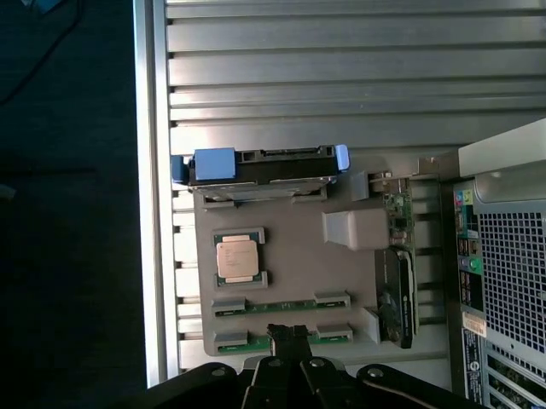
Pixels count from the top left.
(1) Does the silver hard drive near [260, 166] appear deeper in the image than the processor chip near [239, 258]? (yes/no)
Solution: no
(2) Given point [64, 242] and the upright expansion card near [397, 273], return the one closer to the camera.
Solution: the upright expansion card near [397, 273]
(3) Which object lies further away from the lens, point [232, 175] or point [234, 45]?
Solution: point [234, 45]
